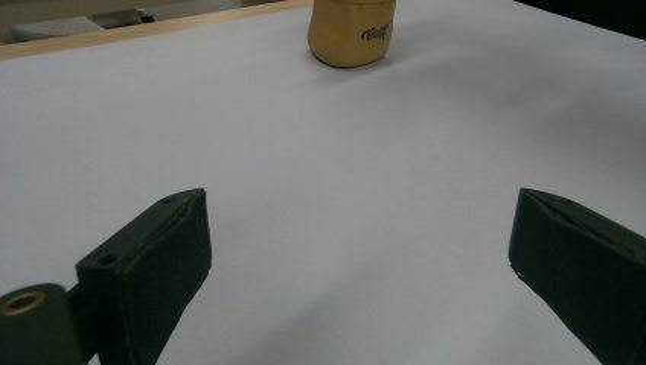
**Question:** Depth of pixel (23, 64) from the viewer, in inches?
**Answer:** Looks like 11.3 in.

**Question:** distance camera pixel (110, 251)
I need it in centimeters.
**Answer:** Approximately 6.1 cm.

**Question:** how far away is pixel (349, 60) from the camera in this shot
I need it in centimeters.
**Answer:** Maybe 31.4 cm.

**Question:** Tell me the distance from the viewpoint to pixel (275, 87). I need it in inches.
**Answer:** 11.4 in from the camera.

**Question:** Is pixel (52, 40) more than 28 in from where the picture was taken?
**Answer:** No

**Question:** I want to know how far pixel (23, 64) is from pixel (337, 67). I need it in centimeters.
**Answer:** Somewhere around 27.9 cm.

